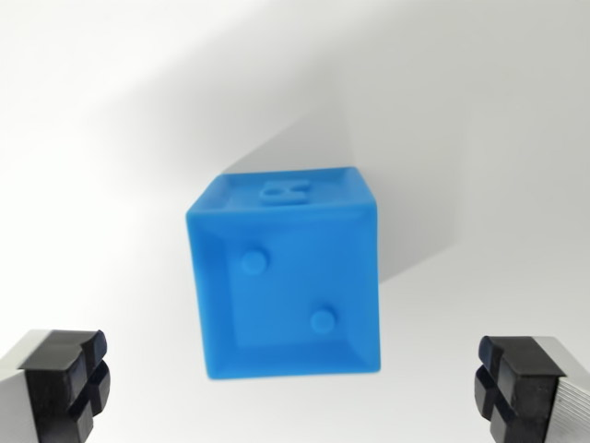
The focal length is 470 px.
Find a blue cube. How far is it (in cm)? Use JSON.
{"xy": [283, 242], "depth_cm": 13.2}
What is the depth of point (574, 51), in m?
0.16
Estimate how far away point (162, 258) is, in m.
0.19
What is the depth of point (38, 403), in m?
0.10
